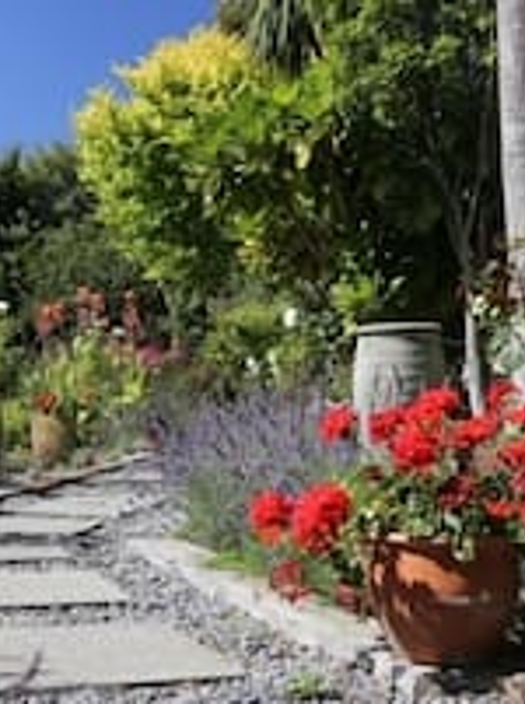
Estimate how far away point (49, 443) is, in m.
9.14
